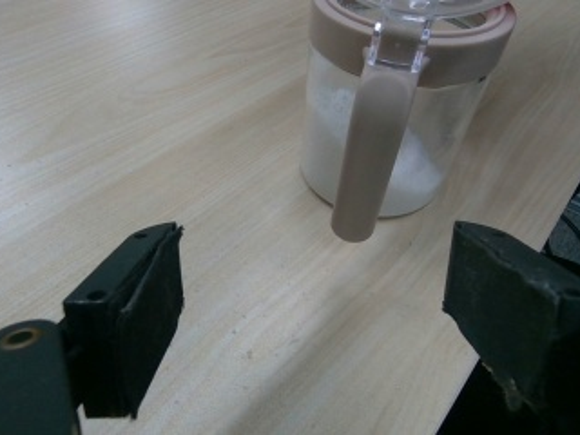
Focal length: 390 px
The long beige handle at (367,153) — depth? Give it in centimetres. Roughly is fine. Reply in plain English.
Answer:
The camera's distance to the long beige handle at (367,153) comes out to 13 cm.
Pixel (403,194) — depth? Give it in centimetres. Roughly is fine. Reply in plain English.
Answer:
The camera's distance to pixel (403,194) comes out to 19 cm.
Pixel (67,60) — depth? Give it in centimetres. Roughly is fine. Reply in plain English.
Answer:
The camera's distance to pixel (67,60) comes out to 29 cm.
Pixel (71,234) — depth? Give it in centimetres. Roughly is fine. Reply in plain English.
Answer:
The camera's distance to pixel (71,234) comes out to 18 cm.
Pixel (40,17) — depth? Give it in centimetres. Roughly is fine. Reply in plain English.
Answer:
The camera's distance to pixel (40,17) comes out to 34 cm.
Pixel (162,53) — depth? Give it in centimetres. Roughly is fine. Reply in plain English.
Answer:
The camera's distance to pixel (162,53) comes out to 30 cm.
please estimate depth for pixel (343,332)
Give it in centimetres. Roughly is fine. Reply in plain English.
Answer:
From where the picture was taken, pixel (343,332) is about 16 cm away.
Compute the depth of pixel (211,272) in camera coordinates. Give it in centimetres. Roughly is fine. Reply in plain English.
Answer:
Pixel (211,272) is at a depth of 17 cm.
